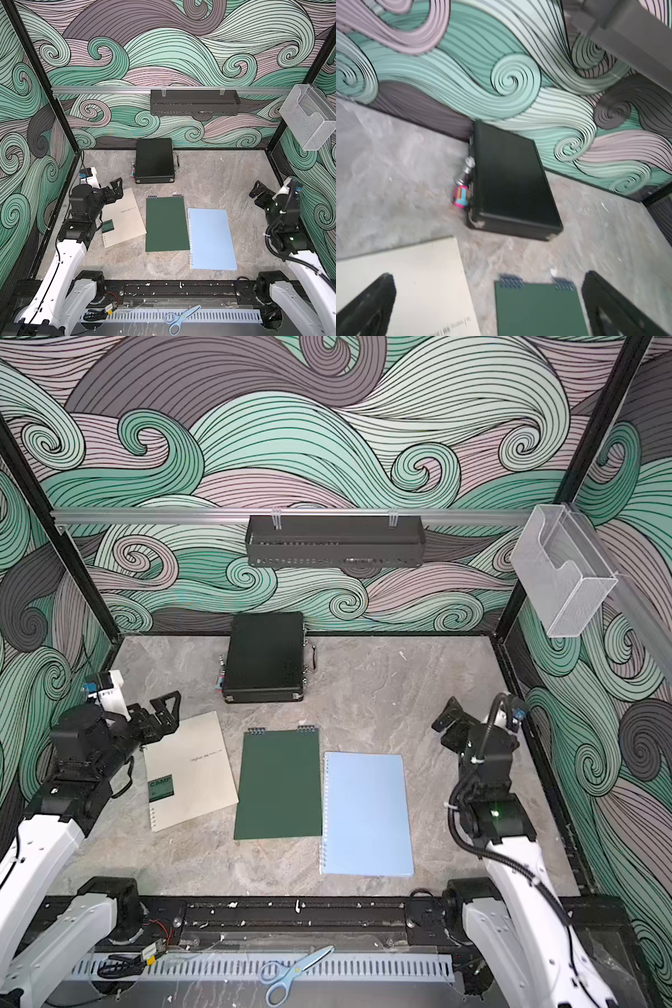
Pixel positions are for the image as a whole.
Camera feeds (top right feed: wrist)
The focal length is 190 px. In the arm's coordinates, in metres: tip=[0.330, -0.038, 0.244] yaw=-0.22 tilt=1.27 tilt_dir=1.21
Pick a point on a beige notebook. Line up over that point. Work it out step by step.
Beige notebook: pixel (402, 284)
Spot straight below the gripper: (415, 331)
Gap right in the picture ≈ -0.031 m
Gap up in the picture ≈ 0.050 m
Picture right, in the arm's axes = (cos(yaw), sin(yaw)) = (cos(-0.22), sin(-0.22)) = (0.976, -0.218)
Picture up, in the arm's axes = (-sin(yaw), cos(yaw)) = (0.218, 0.976)
Move = gap right × picture right + gap up × picture up = -0.031 × (0.976, -0.218) + 0.050 × (0.218, 0.976) = (-0.019, 0.056) m
New position = tip + move = (0.330, -0.038) + (-0.019, 0.056) = (0.311, 0.018) m
Length of the move = √((-0.019)² + 0.056²) = 0.059 m
Lined up to begin with (within 0.02 m)? 0.059 ≥ 0.02, so no
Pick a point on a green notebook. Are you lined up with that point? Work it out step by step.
Green notebook: pixel (540, 311)
Spot straight below the gripper: (415, 331)
Gap right in the picture ≈ 0.206 m
Gap up in the picture ≈ 0.035 m
Picture right, in the arm's axes = (cos(yaw), sin(yaw)) = (cos(-0.22), sin(-0.22)) = (0.976, -0.218)
Picture up, in the arm's axes = (-sin(yaw), cos(yaw)) = (0.218, 0.976)
Move = gap right × picture right + gap up × picture up = 0.206 × (0.976, -0.218) + 0.035 × (0.218, 0.976) = (0.209, -0.011) m
New position = tip + move = (0.330, -0.038) + (0.209, -0.011) = (0.539, -0.049) m
Length of the move = √(0.209² + (-0.011)²) = 0.209 m
Lined up (within 0.02 m)? 0.209 ≥ 0.02, so no
